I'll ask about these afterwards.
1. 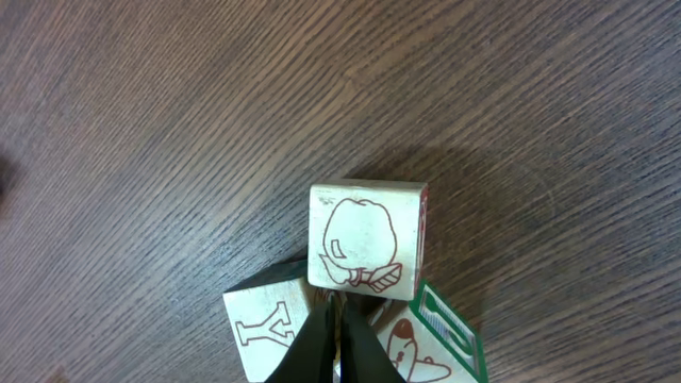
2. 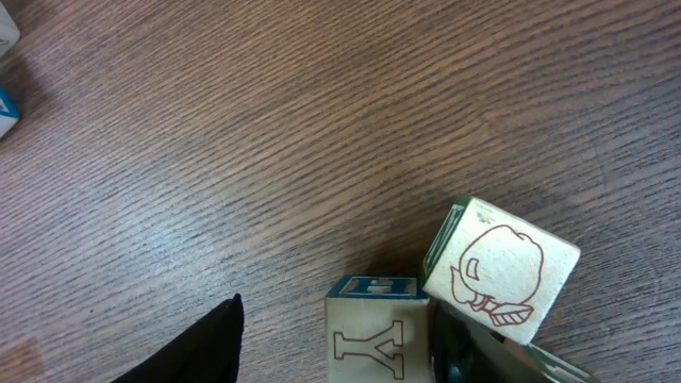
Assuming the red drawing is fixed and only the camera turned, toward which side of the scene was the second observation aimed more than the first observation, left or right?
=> left
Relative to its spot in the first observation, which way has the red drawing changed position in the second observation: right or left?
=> right
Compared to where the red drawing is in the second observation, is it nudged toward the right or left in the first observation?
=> left
